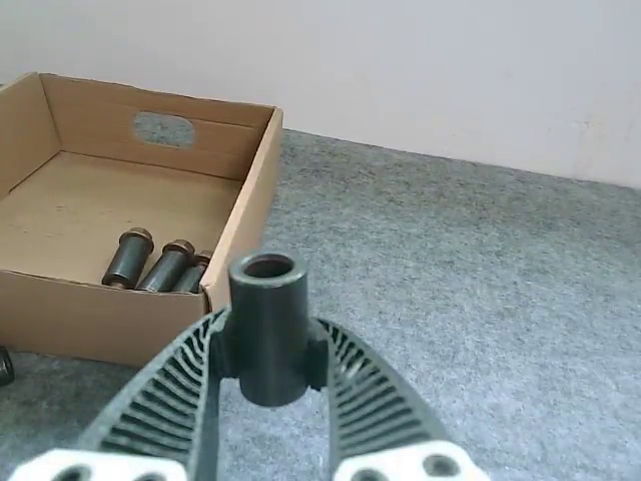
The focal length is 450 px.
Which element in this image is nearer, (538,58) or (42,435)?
(42,435)

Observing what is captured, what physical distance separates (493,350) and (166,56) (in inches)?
15.04

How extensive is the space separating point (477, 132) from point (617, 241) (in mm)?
154

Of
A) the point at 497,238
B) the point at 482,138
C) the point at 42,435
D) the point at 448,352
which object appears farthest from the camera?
the point at 482,138

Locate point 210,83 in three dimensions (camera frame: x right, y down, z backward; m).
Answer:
(-0.114, -0.153, -0.440)

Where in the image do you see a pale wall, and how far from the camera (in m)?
(451, 71), 0.399 m

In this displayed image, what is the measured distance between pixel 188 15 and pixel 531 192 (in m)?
0.34

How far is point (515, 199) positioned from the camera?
1.285 feet

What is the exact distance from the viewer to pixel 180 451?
79 millimetres

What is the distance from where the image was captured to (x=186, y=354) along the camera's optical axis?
0.10 m

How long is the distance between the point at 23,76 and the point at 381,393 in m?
0.37

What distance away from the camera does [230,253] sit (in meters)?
0.22

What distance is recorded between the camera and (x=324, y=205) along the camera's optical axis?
360 mm

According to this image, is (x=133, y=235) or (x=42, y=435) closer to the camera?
(x=42, y=435)

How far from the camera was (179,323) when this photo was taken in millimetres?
203

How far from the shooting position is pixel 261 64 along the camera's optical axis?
42.0 centimetres

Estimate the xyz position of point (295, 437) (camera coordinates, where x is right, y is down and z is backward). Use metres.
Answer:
(-0.015, 0.092, -0.213)

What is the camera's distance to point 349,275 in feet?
0.98
